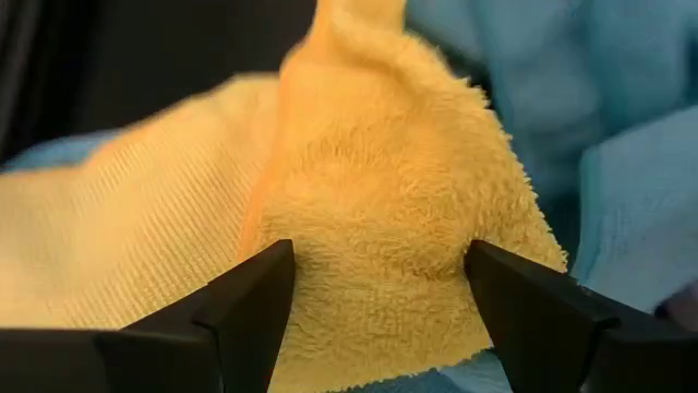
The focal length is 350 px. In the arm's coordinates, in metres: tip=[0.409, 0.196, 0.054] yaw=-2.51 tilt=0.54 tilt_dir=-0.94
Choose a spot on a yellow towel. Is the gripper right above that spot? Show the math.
Yellow towel: pixel (345, 156)
Going straight down, the gripper lands at: (384, 261)
Offset right in the image: about -0.012 m
Offset up in the image: about 0.034 m
Image right, in the arm's axes = (cos(yaw), sin(yaw)) = (cos(-2.51), sin(-2.51)) = (-0.807, -0.590)
Image up, in the arm's axes = (-sin(yaw), cos(yaw)) = (0.590, -0.807)
Move = offset right * image right + offset up * image up = -0.012 * (-0.807, -0.590) + 0.034 * (0.590, -0.807) = (0.030, -0.020) m
Target = tip + move = (0.409, 0.196) + (0.030, -0.020) = (0.439, 0.176) m
Length of the move = sqrt(0.030^2 + (-0.020)^2) = 0.036 m
Lined up (within 0.02 m)? 0.036 >= 0.02, so no
